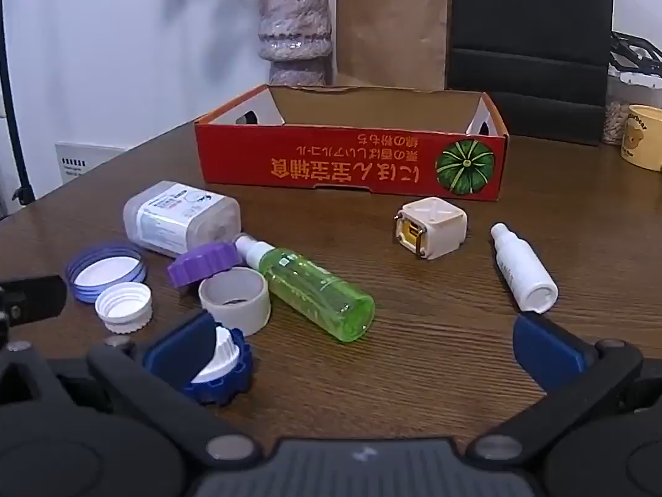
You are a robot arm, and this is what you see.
The horizontal direction the shallow red cardboard box at pixel x=396, y=141 must move in the image to reach the white cap at pixel x=250, y=249 is left.
Judged by distance to the camera, the shallow red cardboard box at pixel x=396, y=141 versus the green spray bottle at pixel x=328, y=301 is farther.
Along the image's vertical axis, the shallow red cardboard box at pixel x=396, y=141 is displaced from the green spray bottle at pixel x=328, y=301 in this direction: up.
The position of the green spray bottle at pixel x=328, y=301, relative to the white cap at pixel x=250, y=249 in the camera's left/right, up/down and forward/back directions, is 62 millimeters right, 25 millimeters down and 58 millimeters back.
